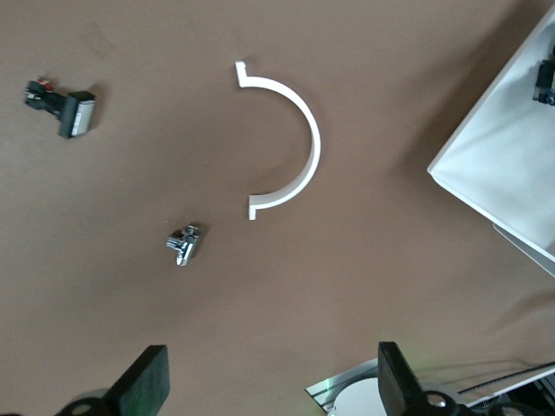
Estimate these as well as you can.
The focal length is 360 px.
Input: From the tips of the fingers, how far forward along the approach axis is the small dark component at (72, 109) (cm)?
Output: 22.9 cm along the approach axis.
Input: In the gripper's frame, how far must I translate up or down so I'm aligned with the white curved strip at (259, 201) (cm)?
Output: The up/down move of the end effector in its own frame that lines it up with the white curved strip at (259, 201) is 5.6 cm up.
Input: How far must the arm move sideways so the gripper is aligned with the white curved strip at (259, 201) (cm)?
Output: Around 4.0 cm left.
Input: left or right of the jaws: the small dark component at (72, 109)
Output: Confirmed: left.
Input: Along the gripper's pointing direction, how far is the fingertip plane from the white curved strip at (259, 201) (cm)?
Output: Roughly 31.0 cm.
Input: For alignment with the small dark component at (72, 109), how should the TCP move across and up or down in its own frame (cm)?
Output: The gripper should go 23.2 cm left and 15.8 cm up.
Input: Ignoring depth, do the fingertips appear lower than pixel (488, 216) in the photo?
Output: Yes.
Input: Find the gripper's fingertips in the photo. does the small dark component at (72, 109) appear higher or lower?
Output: The small dark component at (72, 109) is higher in the photo.
